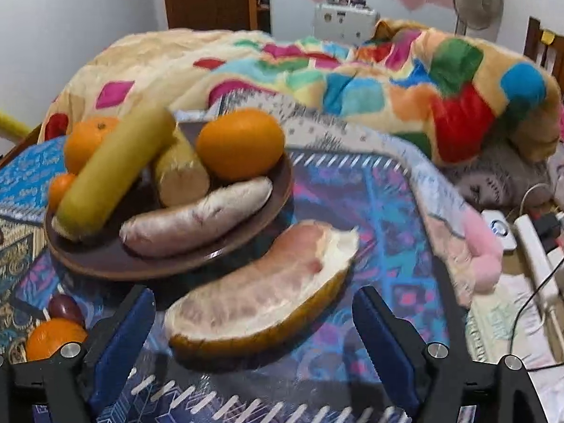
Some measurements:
To give the peeled pomelo segment more sideways clearance from the dark red fruit located at (65, 307), which way should the peeled pomelo segment be slid in the image, right or left?
right

Would the claim 'the peeled pomelo segment sits to the left of the dark red fruit located at (65, 307) from the camera's view' be a mistake?
yes

